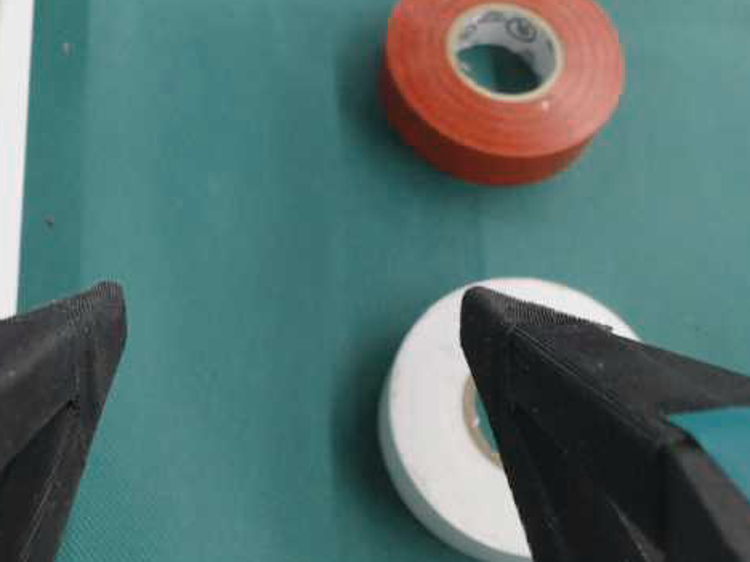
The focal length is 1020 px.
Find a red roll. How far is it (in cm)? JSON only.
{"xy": [494, 138], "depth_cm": 30.2}
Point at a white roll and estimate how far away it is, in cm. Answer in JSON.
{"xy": [447, 474], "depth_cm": 26.0}
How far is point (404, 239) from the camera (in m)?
0.309
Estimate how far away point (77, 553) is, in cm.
26.4
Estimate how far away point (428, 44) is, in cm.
31.4
